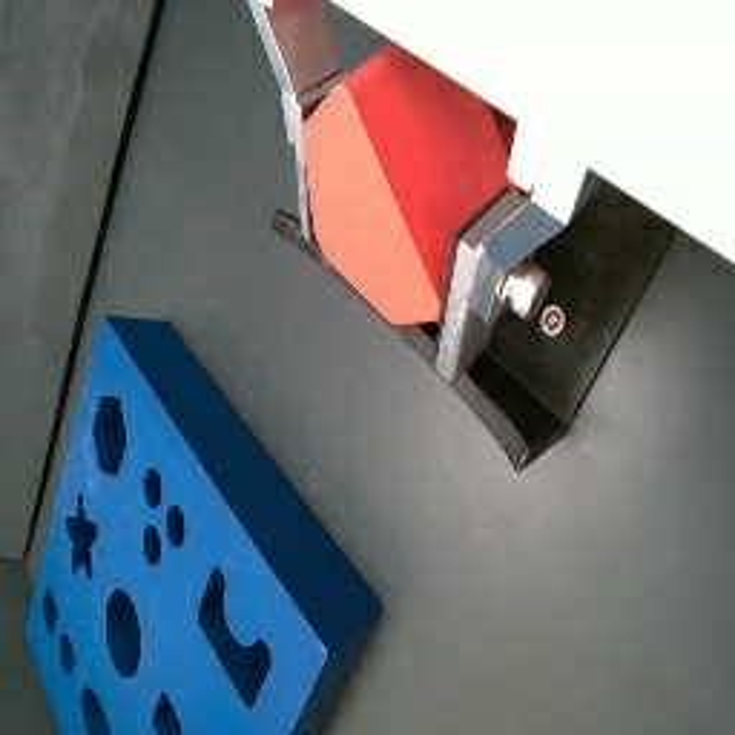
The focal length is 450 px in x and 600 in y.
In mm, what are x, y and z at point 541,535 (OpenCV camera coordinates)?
(81, 55, 199)

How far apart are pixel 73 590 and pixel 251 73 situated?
11.99 inches

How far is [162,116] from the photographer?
1.150ft

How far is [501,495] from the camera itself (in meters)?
0.208

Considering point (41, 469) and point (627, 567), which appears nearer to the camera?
point (627, 567)

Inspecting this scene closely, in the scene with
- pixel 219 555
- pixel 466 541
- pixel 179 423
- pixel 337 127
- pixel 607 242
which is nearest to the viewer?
pixel 337 127

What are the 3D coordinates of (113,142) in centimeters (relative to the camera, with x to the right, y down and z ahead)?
(-20.3, -14.2, 36.9)

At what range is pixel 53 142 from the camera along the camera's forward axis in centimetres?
36.1

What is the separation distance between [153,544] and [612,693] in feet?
0.840

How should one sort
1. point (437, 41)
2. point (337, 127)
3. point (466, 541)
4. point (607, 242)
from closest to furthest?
point (437, 41)
point (337, 127)
point (607, 242)
point (466, 541)

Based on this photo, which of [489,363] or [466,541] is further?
[466,541]

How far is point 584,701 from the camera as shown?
0.189 m

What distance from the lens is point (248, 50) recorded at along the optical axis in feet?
0.981

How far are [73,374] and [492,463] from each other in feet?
1.321

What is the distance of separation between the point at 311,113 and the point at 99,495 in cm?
26.4

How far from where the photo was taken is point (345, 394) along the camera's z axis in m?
0.256

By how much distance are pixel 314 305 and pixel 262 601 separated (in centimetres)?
12.5

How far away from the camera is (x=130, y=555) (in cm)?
28.6

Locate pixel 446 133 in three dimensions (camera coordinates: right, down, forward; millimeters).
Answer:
(25, -52, 130)

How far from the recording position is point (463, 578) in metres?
0.218

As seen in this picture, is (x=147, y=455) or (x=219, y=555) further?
(x=147, y=455)

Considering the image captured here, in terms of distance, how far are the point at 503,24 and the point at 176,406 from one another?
0.249 meters

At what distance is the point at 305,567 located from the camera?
0.233 m
